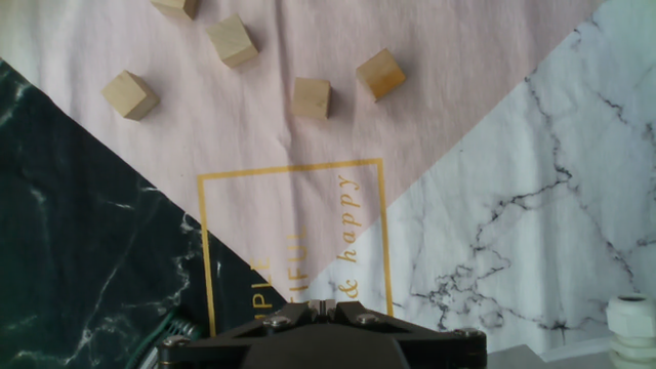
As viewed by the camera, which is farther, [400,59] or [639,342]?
[400,59]

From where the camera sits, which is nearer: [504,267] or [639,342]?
[639,342]

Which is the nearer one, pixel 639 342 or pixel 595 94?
pixel 639 342

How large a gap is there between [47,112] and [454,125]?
0.373 meters

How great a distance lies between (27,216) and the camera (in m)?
0.430

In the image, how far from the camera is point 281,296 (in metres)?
0.427

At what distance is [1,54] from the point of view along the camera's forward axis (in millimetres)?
428

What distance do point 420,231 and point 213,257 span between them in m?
0.192

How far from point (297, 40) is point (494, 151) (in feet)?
0.672

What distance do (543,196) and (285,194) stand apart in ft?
0.767

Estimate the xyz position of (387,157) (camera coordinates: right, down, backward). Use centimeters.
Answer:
(5.2, -2.1, -42.2)

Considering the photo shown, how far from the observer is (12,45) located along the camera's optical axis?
1.401ft

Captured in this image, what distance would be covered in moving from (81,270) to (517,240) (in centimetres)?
40.1

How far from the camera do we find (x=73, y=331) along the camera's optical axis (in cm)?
43.2

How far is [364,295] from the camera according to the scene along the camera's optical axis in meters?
0.426

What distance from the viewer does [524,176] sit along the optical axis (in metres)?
0.420

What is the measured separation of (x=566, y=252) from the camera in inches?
16.55

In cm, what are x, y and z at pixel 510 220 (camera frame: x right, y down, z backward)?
(16.3, 3.7, -42.1)

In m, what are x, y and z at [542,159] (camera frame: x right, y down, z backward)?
(0.191, -0.019, -0.419)

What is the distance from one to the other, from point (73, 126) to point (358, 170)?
26.5 centimetres

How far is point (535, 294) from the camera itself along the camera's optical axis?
42.2 cm
